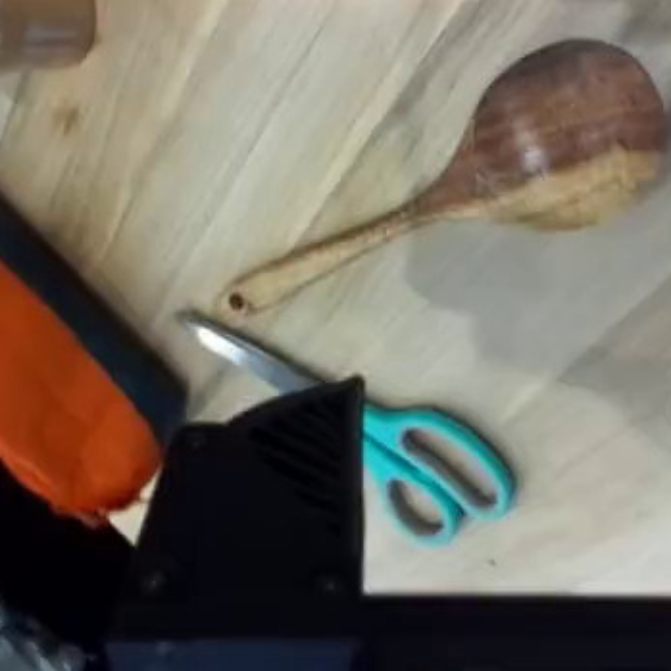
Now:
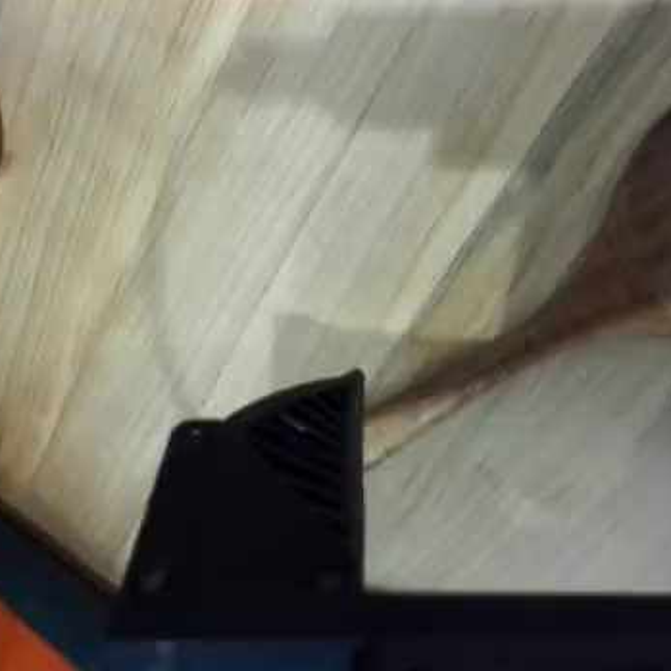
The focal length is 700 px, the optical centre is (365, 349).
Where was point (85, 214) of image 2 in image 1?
[143, 84]
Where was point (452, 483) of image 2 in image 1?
[357, 295]
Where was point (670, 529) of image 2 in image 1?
[486, 341]
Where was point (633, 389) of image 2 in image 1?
[469, 243]
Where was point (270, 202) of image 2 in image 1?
[256, 90]
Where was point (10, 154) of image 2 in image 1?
[99, 38]
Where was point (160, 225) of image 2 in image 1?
[189, 97]
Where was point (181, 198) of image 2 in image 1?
[203, 80]
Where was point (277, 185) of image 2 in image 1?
[262, 78]
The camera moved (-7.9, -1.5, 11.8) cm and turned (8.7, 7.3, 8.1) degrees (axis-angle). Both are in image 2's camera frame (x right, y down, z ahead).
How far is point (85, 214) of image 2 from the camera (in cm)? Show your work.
Match in image 1: (143, 84)
Lens distortion: small
Corrected for the turn = (143, 84) rotated by (-8.7, -7.3, -8.1) degrees = (23, 229)
Shift in x = 23 − 85 = -62 px
Pixels from centre = 23 − 365 = -342 px
Depth = (focal length × move right − pixels from centre × move ahead) ÷ shift = (700 × (-7.9) − (-342) × 11.8) ÷ (-62) = (-5530 − (-4035.6)) ÷ (-62) = -1494.4 ÷ (-62) = 24.1 cm
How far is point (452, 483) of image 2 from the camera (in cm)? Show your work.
Match in image 1: (357, 295)
Lens distortion: small
Corrected for the turn = (357, 295) rotated by (-8.7, -7.3, -8.1) degrees = (267, 409)
Shift in x = 267 − 452 = -185 px
Pixels from centre = 267 − 365 = -98 px
Depth = (focal length × move right − pixels from centre × move ahead) ÷ shift = (700 × (-7.9) − (-98) × 11.8) ÷ (-185) = (-5530 − (-1156.4)) ÷ (-185) = -4373.6 ÷ (-185) = 23.6 cm
